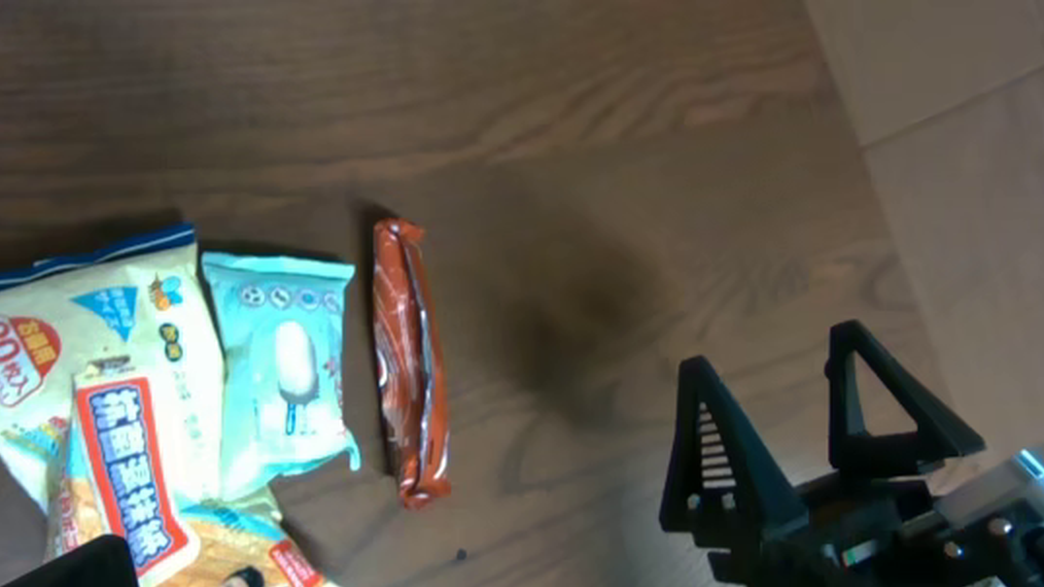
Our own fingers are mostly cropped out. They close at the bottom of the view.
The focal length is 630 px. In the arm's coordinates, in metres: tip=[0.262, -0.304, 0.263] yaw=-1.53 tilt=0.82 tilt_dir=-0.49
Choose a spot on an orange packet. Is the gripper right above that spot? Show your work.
Orange packet: at (407, 352)
Going straight down, the gripper lands at: (199, 518)
Offset right in the picture ≈ 0.107 m
Offset up in the picture ≈ 0.094 m
Picture right, in the arm's axes = (cos(yaw), sin(yaw)) = (cos(-1.53), sin(-1.53)) = (0.041, -0.999)
Picture up, in the arm's axes = (-sin(yaw), cos(yaw)) = (0.999, 0.041)
Move = offset right * picture right + offset up * picture up = 0.107 * (0.041, -0.999) + 0.094 * (0.999, 0.041) = (0.098, -0.103) m
Target = tip + move = (0.262, -0.304) + (0.098, -0.103) = (0.360, -0.407) m
Length of the move = sqrt(0.098^2 + (-0.103)^2) = 0.142 m
Lined up (within 0.02 m)? 0.142 >= 0.02, so no
